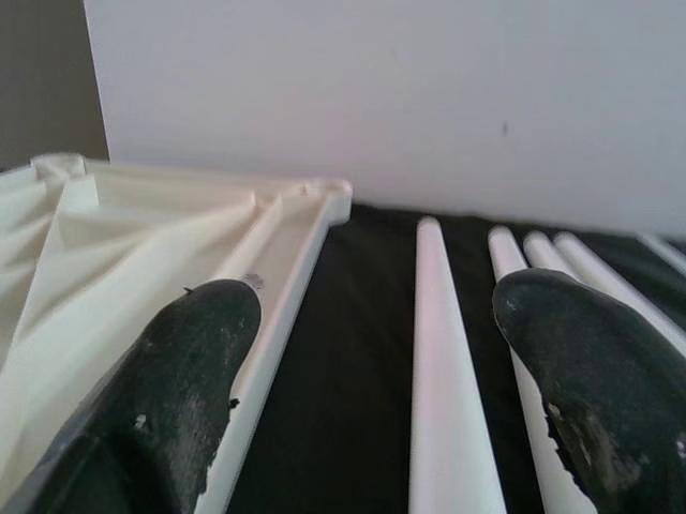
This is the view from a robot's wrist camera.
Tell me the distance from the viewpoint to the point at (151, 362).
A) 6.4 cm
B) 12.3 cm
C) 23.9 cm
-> A
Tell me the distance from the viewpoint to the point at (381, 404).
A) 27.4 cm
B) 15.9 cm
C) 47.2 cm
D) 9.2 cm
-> A
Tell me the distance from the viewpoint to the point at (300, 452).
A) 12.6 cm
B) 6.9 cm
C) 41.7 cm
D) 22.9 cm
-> D
